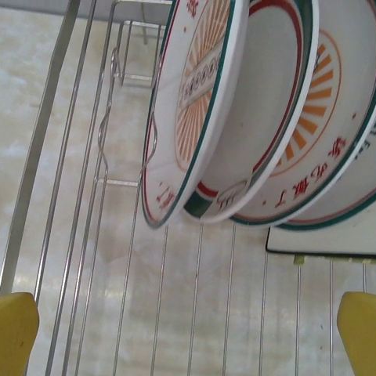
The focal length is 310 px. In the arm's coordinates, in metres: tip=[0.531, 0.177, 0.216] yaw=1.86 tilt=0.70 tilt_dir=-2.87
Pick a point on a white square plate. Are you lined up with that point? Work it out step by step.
White square plate: at (351, 231)
Spot straight below the gripper: (182, 283)
Error right in the picture: about 0.114 m
Error up in the picture: about 0.036 m
Picture right, in the arm's axes = (cos(yaw), sin(yaw)) = (cos(1.86), sin(1.86)) = (-0.285, 0.958)
Picture up, in the arm's axes = (-sin(yaw), cos(yaw)) = (-0.958, -0.285)
Move = error right * picture right + error up * picture up = 0.114 * (-0.285, 0.958) + 0.036 * (-0.958, -0.285) = (-0.067, 0.099) m
New position = tip + move = (0.531, 0.177) + (-0.067, 0.099) = (0.464, 0.276) m
Length of the move = sqrt((-0.067)^2 + 0.099^2) = 0.120 m
Lined up (within 0.02 m)? 0.120 >= 0.02, so no
